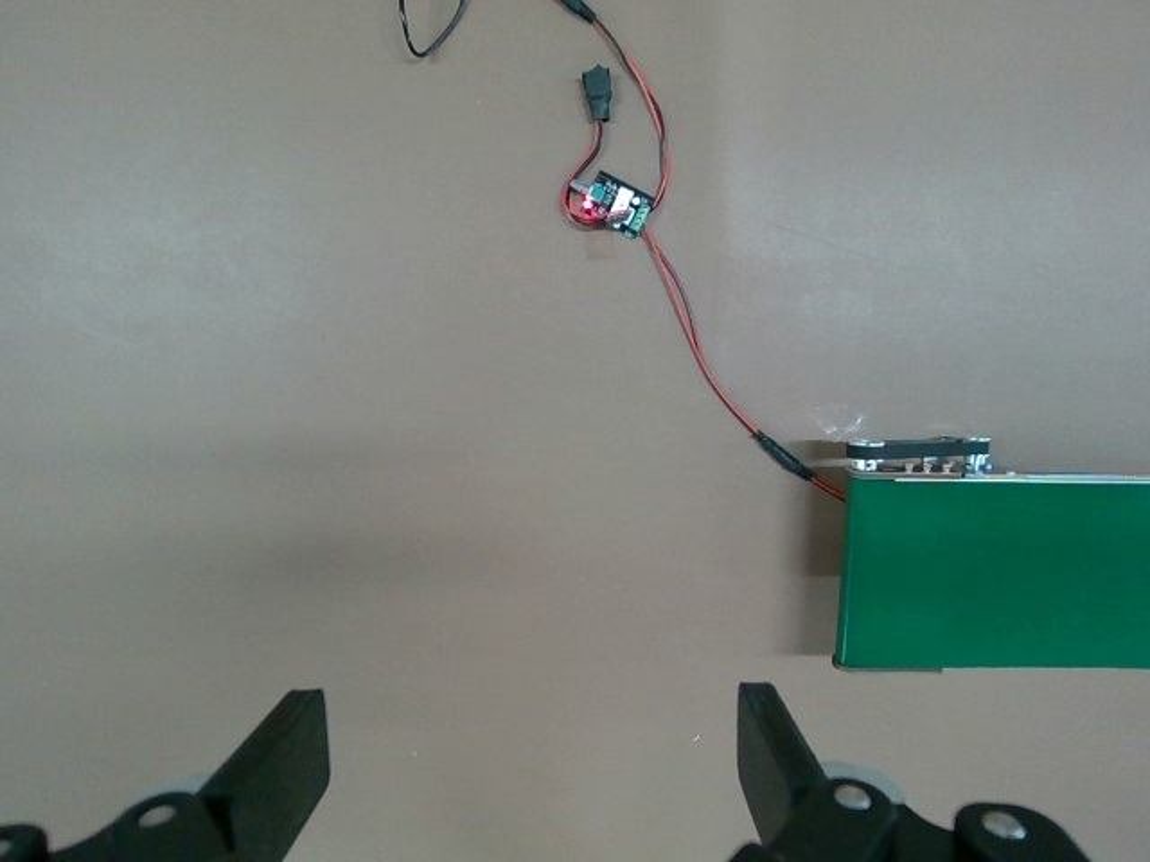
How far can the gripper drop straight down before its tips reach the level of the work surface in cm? 41.6 cm
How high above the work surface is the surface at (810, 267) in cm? 0.0 cm
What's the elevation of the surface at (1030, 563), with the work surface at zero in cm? 7.0 cm
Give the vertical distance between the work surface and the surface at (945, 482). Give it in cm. 6.9 cm
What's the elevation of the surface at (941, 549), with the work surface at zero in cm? 6.9 cm
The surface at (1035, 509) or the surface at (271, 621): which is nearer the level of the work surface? the surface at (271, 621)
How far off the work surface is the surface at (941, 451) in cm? 5.1 cm
